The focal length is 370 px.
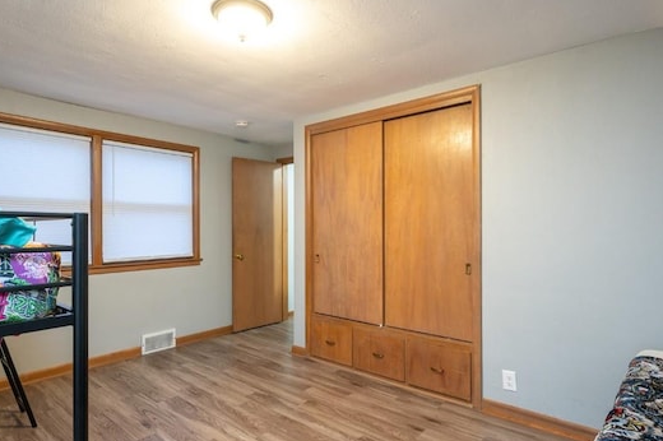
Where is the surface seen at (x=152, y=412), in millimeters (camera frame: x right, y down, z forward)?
(-1208, 1296, 2447)

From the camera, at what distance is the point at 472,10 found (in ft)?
5.95

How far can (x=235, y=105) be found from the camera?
3229 millimetres

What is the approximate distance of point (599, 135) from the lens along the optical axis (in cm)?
214

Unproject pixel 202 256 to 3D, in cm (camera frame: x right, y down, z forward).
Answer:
(-145, 41, 413)

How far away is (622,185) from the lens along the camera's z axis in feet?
6.77

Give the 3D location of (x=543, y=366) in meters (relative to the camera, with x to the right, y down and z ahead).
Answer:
(1.32, 0.91, 2.28)

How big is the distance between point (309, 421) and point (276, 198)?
3065 mm

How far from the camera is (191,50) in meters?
2.19

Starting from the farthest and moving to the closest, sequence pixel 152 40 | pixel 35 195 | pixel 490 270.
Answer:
pixel 35 195
pixel 490 270
pixel 152 40

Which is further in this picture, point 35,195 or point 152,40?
point 35,195

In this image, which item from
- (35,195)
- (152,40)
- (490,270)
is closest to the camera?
(152,40)

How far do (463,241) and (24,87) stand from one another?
3.45 meters

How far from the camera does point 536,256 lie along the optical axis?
2.34 meters

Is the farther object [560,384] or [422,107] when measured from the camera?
[422,107]

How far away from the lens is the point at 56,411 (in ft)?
8.03

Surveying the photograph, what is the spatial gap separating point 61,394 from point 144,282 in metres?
1.17

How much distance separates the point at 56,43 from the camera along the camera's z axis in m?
2.11

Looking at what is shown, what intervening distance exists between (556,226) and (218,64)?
7.66ft

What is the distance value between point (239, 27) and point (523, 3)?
4.38 ft

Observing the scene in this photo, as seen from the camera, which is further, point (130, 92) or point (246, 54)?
point (130, 92)

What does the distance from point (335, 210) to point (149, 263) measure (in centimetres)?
195

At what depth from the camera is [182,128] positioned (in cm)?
398
